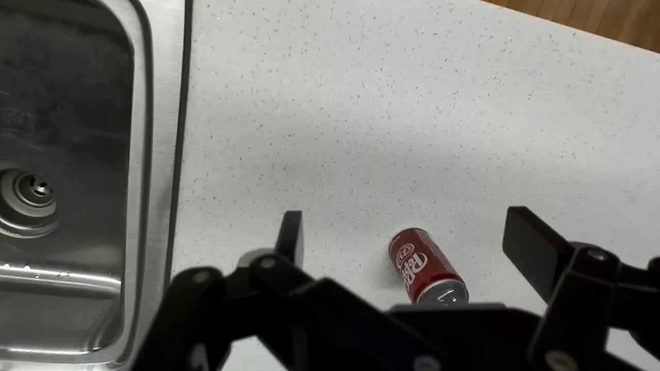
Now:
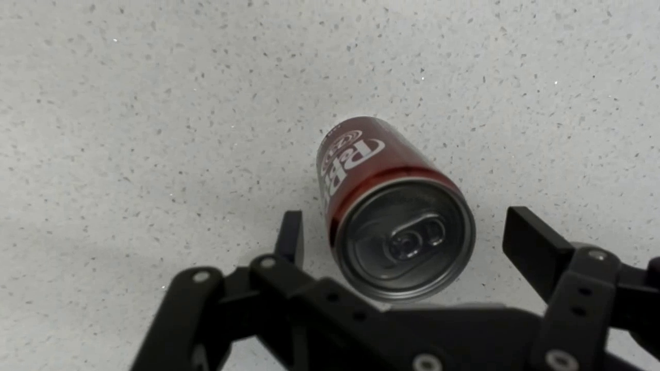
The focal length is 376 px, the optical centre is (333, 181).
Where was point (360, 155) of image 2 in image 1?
[418, 265]
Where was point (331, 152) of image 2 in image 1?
[401, 256]
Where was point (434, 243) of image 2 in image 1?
[453, 300]
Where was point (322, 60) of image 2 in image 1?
[387, 207]
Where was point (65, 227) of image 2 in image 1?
hidden
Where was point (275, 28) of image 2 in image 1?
[364, 198]
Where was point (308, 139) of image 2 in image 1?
[383, 242]
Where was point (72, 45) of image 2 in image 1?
[274, 223]
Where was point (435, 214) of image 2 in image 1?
[453, 291]
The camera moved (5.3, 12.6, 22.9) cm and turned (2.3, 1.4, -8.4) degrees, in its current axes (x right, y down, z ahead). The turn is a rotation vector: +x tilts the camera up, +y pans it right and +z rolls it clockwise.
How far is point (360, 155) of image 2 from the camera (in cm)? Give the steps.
In image 1: (418, 265)
Lens distortion: small
Without the rotation = (418, 265) rotated by (-2.3, -1.4, 8.4) degrees = (395, 291)
Parallax in y = 291 - 155 = 136 px
Pixels from centre = 291 - 181 = 110 px
Depth = (focal length · move down - pixels from centre · move ahead) / parallax = (376 · 12.6 - 110 · 22.9) / 136 = (4737.6 - 2519) / 136 = 2218.6 / 136 = 16.3 cm
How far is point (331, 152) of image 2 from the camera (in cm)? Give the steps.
In image 1: (401, 256)
Lens distortion: small
Without the rotation = (401, 256) rotated by (-2.3, -1.4, 8.4) degrees = (379, 280)
Parallax in y = 280 - 152 = 128 px
Pixels from centre = 280 - 181 = 99 px
Depth = (focal length · move down - pixels from centre · move ahead) / parallax = (376 · 12.6 - 99 · 22.9) / 128 = (4737.6 - 2267.1) / 128 = 2470.5 / 128 = 19.3 cm
